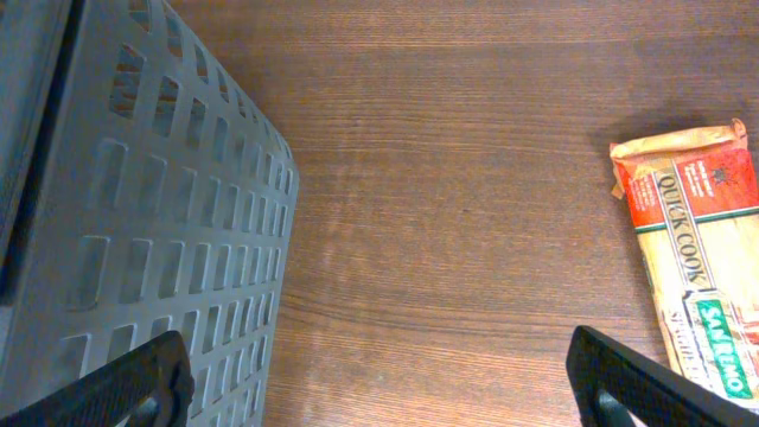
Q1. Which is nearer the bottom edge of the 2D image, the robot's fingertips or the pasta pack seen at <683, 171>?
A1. the robot's fingertips

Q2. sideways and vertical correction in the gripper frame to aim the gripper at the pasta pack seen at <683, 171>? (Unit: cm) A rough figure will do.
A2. right by 23 centimetres, down by 3 centimetres

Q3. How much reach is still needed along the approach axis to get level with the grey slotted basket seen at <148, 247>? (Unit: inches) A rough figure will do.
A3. 3 inches

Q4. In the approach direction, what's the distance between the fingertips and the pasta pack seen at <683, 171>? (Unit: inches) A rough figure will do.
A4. 8 inches

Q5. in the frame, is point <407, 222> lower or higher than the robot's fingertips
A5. higher

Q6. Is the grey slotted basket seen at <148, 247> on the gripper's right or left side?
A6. left

